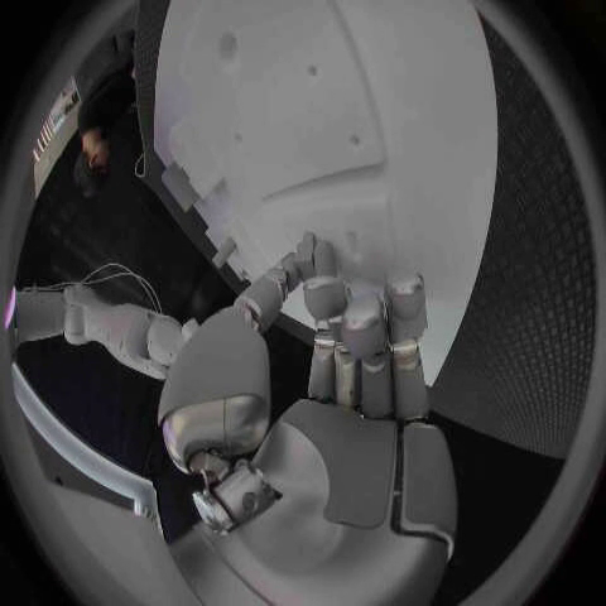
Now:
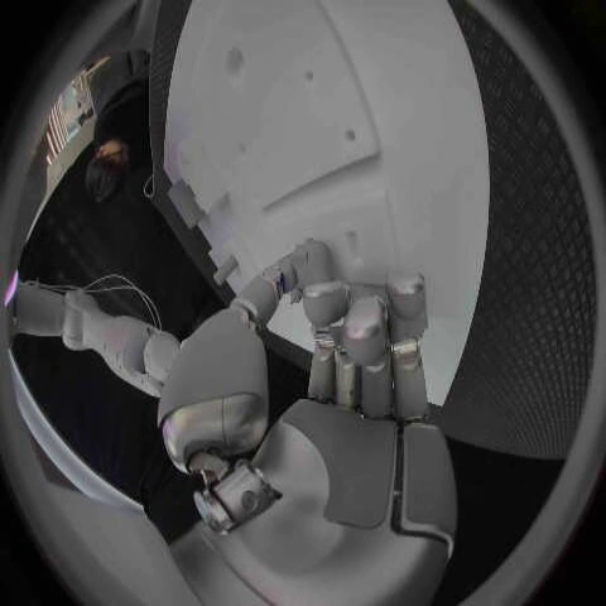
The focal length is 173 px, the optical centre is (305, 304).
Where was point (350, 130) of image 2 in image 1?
[355, 136]
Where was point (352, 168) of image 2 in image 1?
[355, 170]
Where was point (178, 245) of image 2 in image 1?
[173, 223]
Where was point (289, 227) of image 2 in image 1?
[289, 219]
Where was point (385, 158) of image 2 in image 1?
[390, 165]
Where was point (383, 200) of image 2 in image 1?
[385, 207]
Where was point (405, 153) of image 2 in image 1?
[411, 163]
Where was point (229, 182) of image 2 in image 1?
[225, 168]
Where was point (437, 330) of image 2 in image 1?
[430, 323]
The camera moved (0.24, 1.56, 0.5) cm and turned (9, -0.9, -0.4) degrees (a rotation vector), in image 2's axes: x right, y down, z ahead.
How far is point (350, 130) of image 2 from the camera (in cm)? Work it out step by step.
Match in image 1: (355, 136)
Lens distortion: too large to triangulate
Estimated depth: about 6.3 cm
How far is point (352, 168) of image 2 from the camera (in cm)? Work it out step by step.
Match in image 1: (355, 170)
Lens distortion: too large to triangulate
Estimated depth: about 8.1 cm
